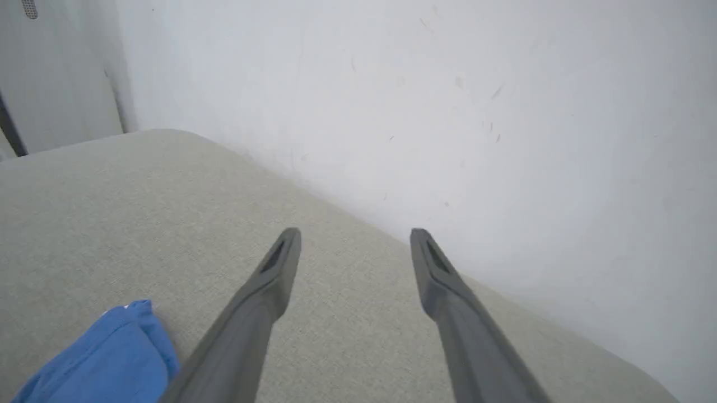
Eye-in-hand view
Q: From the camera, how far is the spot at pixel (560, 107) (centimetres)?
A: About 39.7 cm.
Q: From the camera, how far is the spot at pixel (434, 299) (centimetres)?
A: About 8.2 cm.
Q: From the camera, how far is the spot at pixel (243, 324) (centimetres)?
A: About 6.7 cm.
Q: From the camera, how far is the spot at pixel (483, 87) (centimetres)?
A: About 43.5 cm.
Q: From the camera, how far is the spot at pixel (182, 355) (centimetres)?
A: About 24.1 cm.
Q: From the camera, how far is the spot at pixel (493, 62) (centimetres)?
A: About 41.5 cm.
